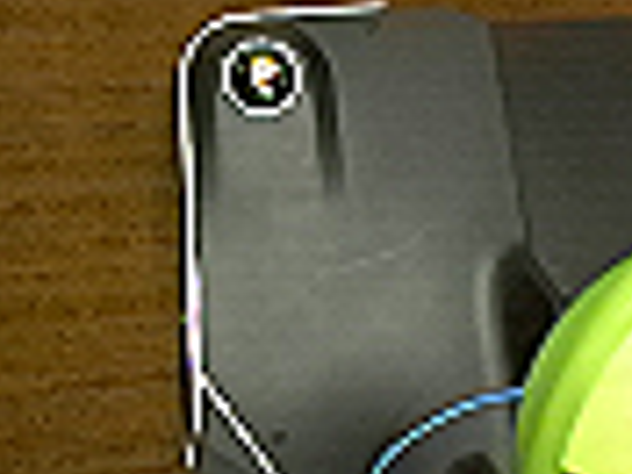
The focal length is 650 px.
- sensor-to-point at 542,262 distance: 18.8 inches
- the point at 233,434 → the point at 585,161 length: 13.1 inches
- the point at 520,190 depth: 19.4 inches
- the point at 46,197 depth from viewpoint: 21.2 inches
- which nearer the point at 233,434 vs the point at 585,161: the point at 233,434
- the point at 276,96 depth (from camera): 17.8 inches
